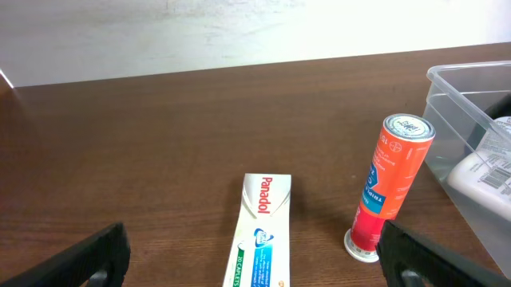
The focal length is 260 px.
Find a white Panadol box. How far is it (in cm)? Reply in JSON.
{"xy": [258, 264], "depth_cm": 20.4}
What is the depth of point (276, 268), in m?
0.20
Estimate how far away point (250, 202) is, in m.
0.25
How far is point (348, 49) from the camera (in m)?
0.57
